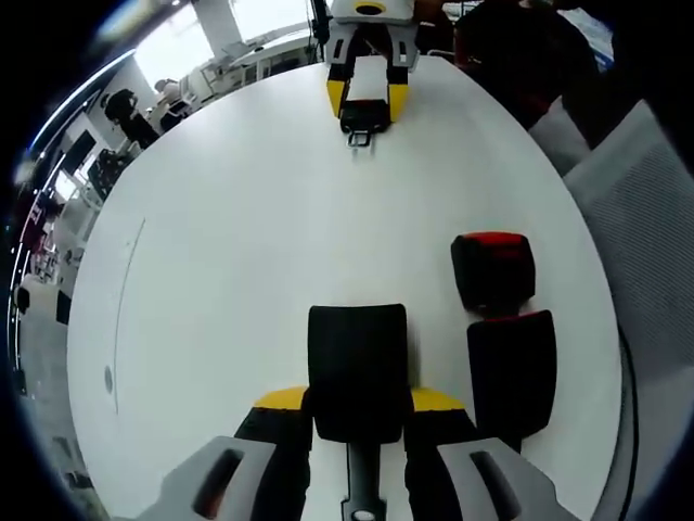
what is distance of the surface at [238, 323] to the camera
about 152 millimetres
what is distance of the surface at [243, 258] to the camera
about 172 millimetres
what is distance of the surface at [448, 275] to the camera
about 144 millimetres
what is distance of the surface at [463, 457] to the camera
about 48 millimetres
